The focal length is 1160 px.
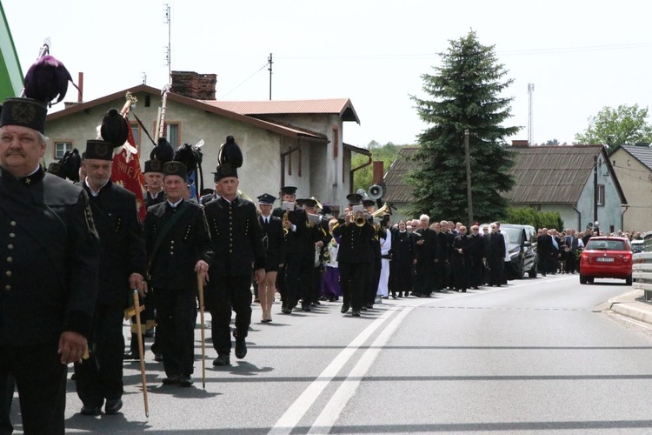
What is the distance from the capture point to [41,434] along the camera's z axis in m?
5.18

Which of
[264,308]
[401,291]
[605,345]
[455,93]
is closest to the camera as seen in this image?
[605,345]

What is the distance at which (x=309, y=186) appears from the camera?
174ft

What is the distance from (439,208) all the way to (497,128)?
525 cm

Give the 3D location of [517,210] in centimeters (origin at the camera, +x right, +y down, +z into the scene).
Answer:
(1127, -38, 6819)

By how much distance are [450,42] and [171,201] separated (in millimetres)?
51013

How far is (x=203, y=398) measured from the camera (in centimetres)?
934

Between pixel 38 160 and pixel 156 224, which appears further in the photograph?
pixel 156 224

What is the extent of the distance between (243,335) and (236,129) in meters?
35.7

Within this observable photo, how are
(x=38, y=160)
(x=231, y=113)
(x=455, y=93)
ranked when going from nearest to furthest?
1. (x=38, y=160)
2. (x=231, y=113)
3. (x=455, y=93)

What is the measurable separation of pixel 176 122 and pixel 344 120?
11.0m

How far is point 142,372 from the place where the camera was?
838 cm

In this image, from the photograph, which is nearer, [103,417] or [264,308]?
[103,417]

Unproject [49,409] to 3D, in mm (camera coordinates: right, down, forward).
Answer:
(-1238, 857, 5188)

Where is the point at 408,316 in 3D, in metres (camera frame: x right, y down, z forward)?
(1.37, 1.64, 19.31)

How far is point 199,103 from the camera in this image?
151ft

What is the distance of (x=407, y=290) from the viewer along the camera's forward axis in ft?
94.0

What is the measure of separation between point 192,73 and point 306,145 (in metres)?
6.12

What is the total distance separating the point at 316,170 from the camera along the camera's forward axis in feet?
174

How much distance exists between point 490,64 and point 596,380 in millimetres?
50060

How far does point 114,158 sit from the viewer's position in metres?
12.0

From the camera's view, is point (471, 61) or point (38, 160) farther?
point (471, 61)

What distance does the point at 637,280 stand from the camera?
2419cm
